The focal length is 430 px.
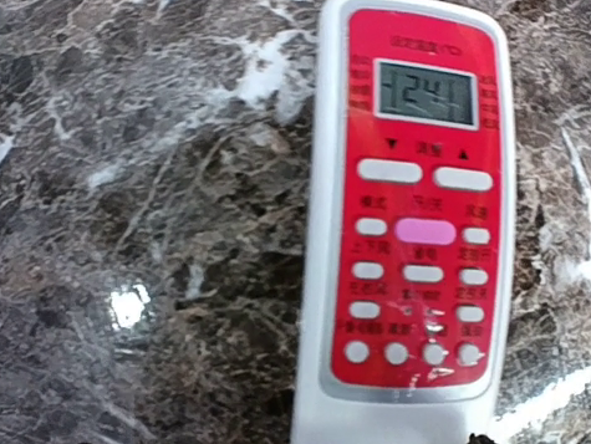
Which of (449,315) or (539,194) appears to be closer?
(449,315)

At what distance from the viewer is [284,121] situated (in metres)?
0.116

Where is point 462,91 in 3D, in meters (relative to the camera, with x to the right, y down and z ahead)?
(0.043, -0.034, 0.102)

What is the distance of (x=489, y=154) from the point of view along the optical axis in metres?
0.100

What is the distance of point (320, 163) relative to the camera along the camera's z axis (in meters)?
0.100

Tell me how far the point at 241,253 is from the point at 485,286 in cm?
6.4

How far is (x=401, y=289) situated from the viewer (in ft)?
0.319

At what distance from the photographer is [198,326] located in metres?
0.111

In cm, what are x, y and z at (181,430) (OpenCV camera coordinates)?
(-3.2, 5.9, 10.8)

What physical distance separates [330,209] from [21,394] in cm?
10.9

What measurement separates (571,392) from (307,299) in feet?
0.324

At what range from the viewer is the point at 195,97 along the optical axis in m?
0.115

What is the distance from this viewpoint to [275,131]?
115mm

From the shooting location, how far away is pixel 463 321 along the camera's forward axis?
0.096 metres

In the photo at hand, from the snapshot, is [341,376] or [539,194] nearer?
[341,376]

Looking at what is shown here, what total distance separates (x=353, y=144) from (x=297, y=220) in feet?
0.087

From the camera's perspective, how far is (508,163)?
101 mm

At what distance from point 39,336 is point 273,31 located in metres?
0.114

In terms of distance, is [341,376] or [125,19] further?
[125,19]

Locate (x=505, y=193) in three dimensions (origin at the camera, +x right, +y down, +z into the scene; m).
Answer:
(0.054, -0.008, 0.100)

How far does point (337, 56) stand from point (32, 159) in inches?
3.66
